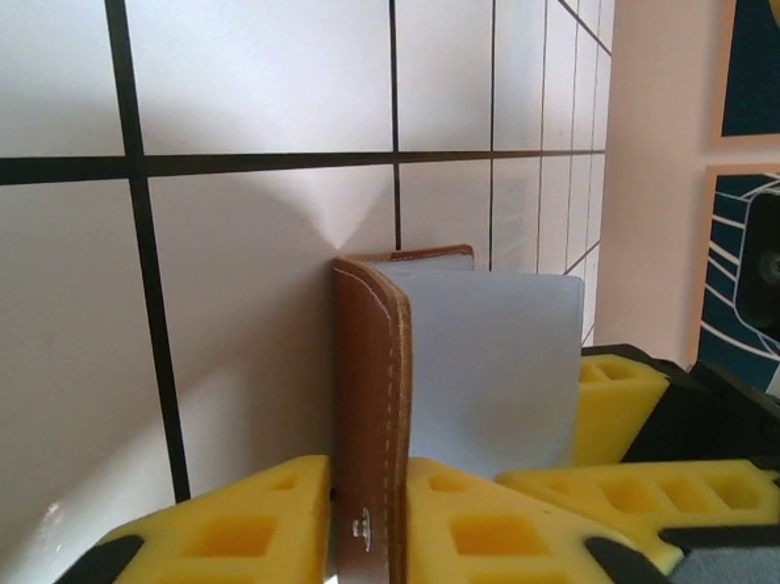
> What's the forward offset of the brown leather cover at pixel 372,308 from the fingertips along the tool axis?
2.3 centimetres
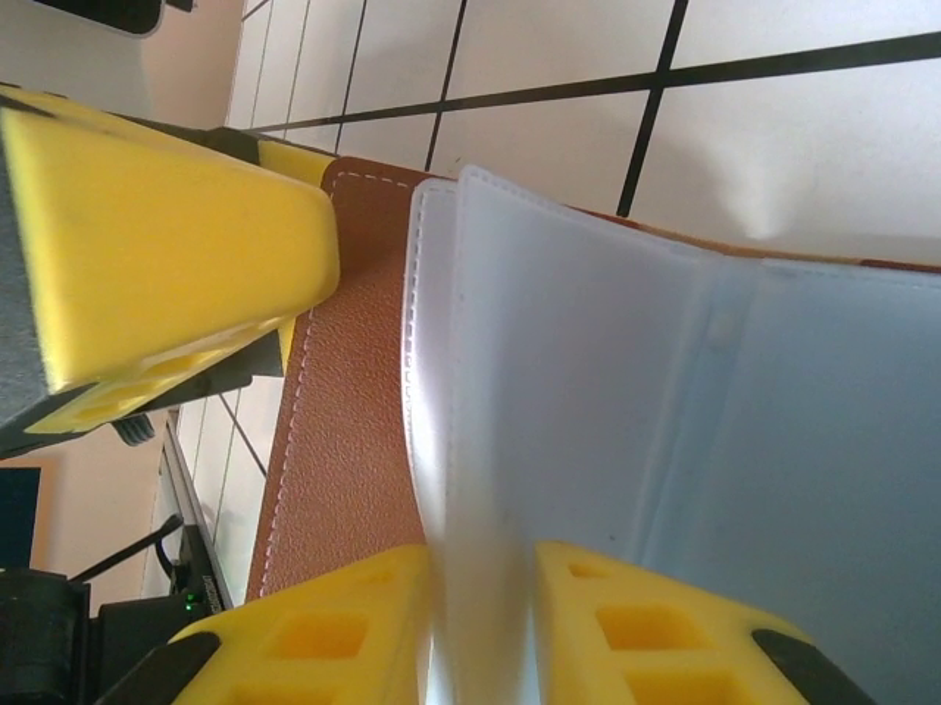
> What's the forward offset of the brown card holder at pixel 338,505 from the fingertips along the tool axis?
1.2 centimetres
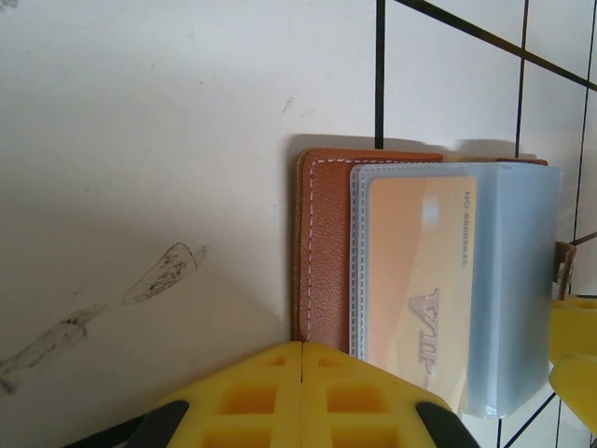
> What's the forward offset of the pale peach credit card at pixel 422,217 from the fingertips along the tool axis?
2.6 centimetres
